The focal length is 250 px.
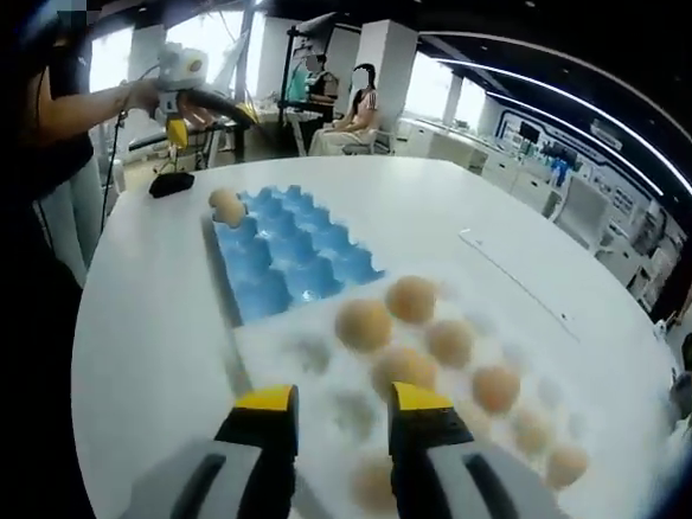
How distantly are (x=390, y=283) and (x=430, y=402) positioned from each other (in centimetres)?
14.9

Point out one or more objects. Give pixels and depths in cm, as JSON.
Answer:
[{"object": "white tray", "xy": [316, 367], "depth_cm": 15.3}]

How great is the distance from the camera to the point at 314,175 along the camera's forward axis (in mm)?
526

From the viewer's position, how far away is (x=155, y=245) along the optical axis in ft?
0.862

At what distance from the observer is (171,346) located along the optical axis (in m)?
0.165

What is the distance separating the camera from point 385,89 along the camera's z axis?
3.559 meters

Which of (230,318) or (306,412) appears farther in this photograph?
(230,318)

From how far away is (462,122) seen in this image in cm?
485.8

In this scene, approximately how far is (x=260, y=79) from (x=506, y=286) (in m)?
4.542

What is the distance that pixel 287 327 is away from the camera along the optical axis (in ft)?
0.570

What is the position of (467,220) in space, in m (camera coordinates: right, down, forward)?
(0.251, -0.081, 0.470)

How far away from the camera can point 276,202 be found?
0.326m

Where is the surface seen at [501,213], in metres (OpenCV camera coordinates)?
(0.420, -0.127, 0.573)

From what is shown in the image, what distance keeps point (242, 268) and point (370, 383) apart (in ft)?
0.509

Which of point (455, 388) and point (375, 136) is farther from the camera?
point (375, 136)

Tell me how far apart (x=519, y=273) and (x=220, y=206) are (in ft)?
1.490

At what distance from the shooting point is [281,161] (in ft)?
1.940

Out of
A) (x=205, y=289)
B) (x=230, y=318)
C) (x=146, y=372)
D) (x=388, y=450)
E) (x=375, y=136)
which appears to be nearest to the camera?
(x=388, y=450)
